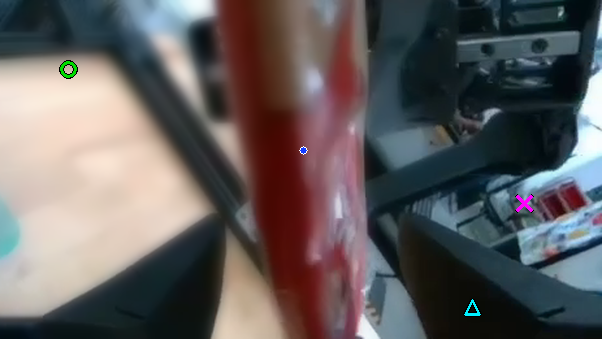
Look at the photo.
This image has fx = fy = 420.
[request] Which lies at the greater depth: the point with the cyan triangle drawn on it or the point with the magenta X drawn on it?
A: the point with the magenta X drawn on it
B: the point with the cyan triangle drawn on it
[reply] A
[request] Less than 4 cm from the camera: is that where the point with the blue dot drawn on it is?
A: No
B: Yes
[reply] A
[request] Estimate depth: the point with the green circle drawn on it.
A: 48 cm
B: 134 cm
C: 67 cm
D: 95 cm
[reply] A
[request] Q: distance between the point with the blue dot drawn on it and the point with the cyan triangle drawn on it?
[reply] 4 cm
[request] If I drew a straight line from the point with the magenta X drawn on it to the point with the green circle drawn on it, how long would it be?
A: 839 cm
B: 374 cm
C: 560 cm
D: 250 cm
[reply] C
